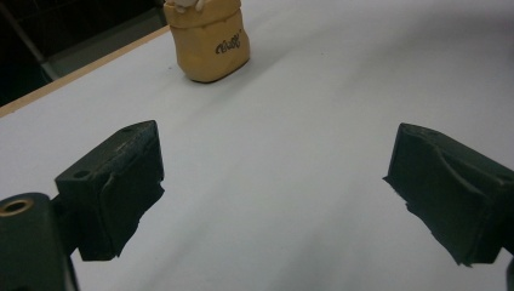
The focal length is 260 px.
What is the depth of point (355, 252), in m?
0.134
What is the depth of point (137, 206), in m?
0.080
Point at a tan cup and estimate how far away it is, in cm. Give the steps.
Pixel: (207, 30)
Edges: (176, 45), (244, 30)
Size in the image = sqrt((244 - 176)^2 + (45 - 30)^2) = 70 px
True size ≈ 7.3 cm
Depth = focal length * true size / size in the image = 260 * 7.3 / 70 = 27.1 cm
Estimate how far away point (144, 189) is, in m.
0.084
